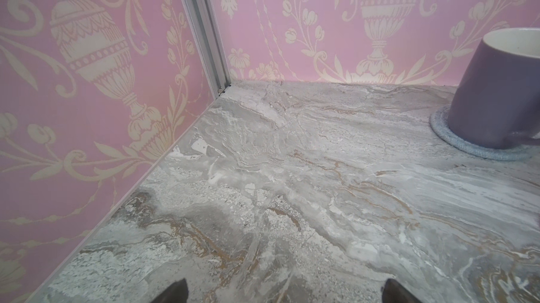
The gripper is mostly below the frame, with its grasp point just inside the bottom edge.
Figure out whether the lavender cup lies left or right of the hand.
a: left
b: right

b

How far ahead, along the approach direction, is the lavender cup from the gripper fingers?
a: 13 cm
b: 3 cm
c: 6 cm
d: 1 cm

a

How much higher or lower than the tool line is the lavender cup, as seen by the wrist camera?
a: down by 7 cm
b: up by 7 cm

b

